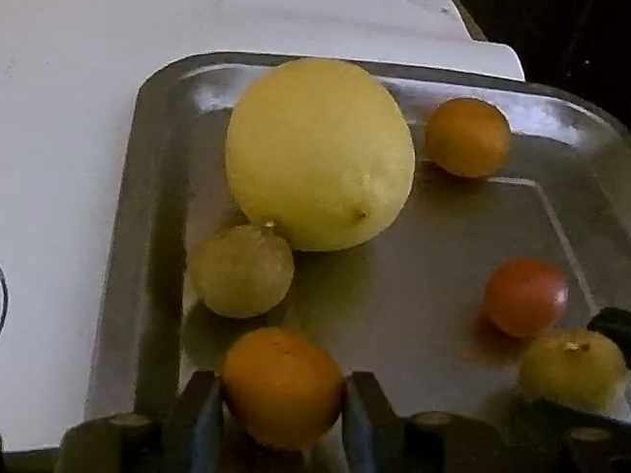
Would nudging the tan-green fruit @ column 573, row 366 rightward in the camera's view give it more room from the greenish round fruit @ column 242, row 269?
=> yes
After the tan-green fruit @ column 573, row 366 and the orange fruit @ column 282, row 388 trade places, the tan-green fruit @ column 573, row 366 ends up on which side of where it started in the image, left or right?
=> left
Which direction, left or right as seen in the image, should the red tomato @ column 524, row 297 be nudged to get it farther from the orange fruit @ column 282, row 388?
=> right
